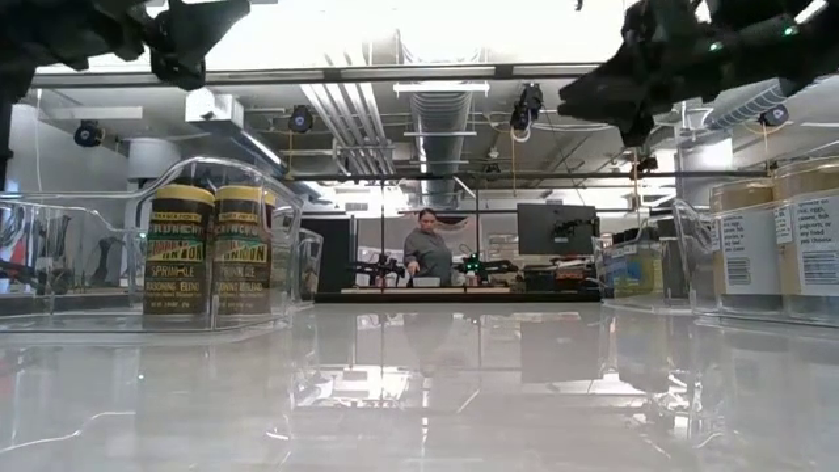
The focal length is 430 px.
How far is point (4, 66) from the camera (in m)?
0.322
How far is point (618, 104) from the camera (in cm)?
44.3
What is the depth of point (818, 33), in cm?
38.1
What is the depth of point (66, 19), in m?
0.298
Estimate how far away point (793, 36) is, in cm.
37.0
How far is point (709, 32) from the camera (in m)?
0.393
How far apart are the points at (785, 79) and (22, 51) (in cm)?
63.9
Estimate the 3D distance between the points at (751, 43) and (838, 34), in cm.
7.2
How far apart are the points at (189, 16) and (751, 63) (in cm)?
48.6
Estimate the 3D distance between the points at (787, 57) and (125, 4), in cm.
52.7
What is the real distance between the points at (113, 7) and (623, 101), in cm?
44.3
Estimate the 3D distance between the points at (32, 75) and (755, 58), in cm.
64.9
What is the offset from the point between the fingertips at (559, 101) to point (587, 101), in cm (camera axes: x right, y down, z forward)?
3.3, -0.2, 0.8
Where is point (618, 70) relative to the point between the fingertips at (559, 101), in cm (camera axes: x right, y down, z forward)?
4.4, -1.9, -3.6
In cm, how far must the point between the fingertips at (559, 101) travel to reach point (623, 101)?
6.7
